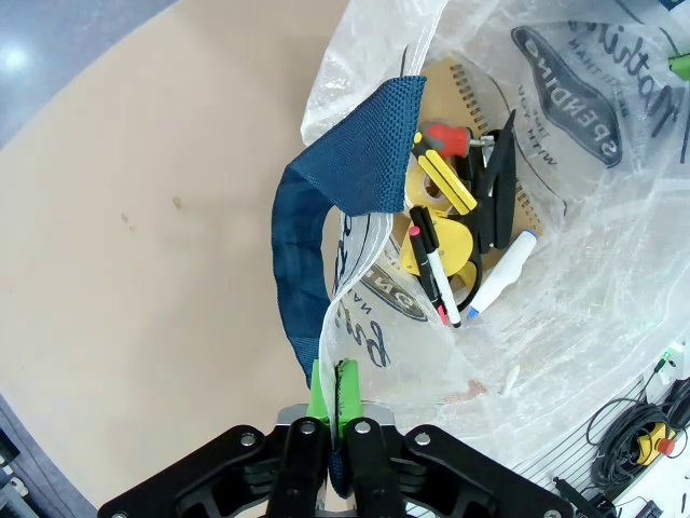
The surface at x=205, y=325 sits 363 millimetres from the camera.
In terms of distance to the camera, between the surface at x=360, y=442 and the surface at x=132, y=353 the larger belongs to the surface at x=132, y=353.
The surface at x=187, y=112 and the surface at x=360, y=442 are 340 millimetres apart.
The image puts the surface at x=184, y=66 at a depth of 324 millimetres.
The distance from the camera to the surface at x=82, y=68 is 304 millimetres.
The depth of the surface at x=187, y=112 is 332 millimetres.
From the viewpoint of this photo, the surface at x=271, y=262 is 365 millimetres away.
